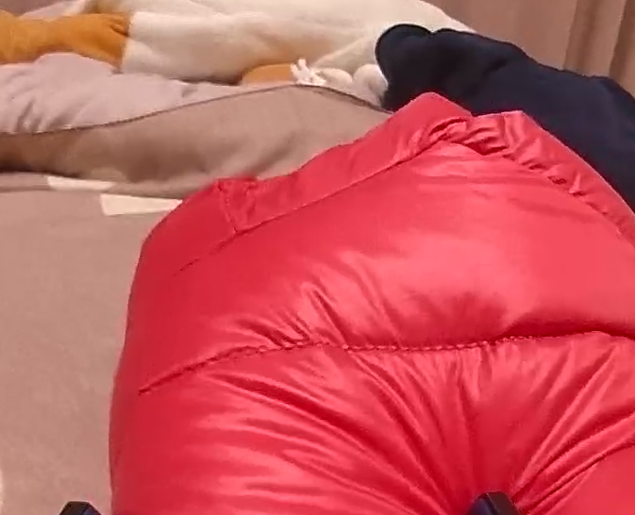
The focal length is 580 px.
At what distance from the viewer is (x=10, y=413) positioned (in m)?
0.189

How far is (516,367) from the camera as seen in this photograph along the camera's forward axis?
4.59 inches

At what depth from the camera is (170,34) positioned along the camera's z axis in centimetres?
57.6

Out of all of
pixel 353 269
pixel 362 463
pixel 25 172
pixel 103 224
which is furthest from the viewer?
pixel 25 172

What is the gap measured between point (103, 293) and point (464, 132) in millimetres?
205

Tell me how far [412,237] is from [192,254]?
0.189ft

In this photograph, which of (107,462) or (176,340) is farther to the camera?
(107,462)

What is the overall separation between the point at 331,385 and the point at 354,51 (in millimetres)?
565

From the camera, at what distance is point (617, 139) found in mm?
497

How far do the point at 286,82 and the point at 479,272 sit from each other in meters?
0.375

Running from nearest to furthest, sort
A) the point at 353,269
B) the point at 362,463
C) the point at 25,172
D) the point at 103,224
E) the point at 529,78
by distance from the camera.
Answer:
the point at 362,463, the point at 353,269, the point at 103,224, the point at 25,172, the point at 529,78

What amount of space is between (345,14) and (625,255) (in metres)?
0.556

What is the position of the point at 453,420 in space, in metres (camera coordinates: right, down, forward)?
(0.027, 0.032, 0.111)

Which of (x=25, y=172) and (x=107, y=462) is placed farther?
(x=25, y=172)

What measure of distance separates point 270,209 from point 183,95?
32.4cm

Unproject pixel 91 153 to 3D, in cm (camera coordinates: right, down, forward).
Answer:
(-17.0, -8.4, 41.7)

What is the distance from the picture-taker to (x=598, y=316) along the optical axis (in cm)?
12.3

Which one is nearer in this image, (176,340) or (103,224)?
(176,340)

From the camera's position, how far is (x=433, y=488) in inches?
4.13

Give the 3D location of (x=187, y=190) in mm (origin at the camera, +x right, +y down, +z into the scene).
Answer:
(-93, -50, 415)

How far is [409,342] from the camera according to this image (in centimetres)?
11.9

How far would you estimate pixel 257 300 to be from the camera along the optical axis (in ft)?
0.410

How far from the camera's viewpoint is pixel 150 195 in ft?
1.354
